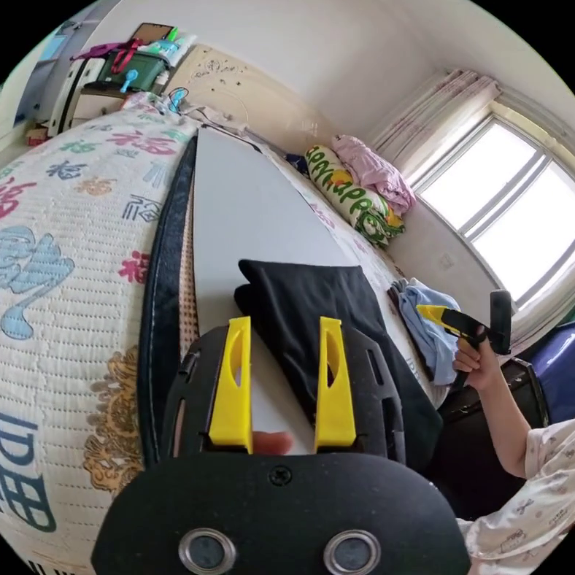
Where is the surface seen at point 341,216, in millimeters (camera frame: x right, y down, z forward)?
(514, -684, 1878)

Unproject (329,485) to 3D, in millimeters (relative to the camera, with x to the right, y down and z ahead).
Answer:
(11, 51, 37)

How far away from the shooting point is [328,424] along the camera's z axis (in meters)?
0.060

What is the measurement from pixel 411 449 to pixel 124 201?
0.801m

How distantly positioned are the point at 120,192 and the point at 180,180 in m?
0.183

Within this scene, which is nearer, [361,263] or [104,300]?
[104,300]

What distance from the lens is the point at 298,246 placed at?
1.979 ft

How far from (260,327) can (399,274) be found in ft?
6.664

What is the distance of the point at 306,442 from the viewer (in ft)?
0.723

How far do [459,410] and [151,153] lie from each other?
6.035 feet

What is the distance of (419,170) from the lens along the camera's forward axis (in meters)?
2.047

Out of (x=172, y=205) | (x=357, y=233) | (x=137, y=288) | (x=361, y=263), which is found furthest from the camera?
(x=357, y=233)

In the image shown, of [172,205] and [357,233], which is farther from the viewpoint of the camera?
[357,233]

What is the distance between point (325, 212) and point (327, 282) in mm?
1116

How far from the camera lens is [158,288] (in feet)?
0.832

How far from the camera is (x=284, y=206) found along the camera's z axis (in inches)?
31.32

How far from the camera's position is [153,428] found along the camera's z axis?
14.2 centimetres

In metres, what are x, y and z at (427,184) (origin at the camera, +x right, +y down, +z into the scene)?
(1.851, -1.432, 2.223)

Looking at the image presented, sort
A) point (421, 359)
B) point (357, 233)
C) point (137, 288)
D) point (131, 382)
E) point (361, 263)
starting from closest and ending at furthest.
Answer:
point (131, 382) → point (137, 288) → point (421, 359) → point (361, 263) → point (357, 233)

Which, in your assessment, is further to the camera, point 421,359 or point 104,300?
point 421,359

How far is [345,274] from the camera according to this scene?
47.3 cm

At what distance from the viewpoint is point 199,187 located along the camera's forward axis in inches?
19.60

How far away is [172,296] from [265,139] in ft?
9.246
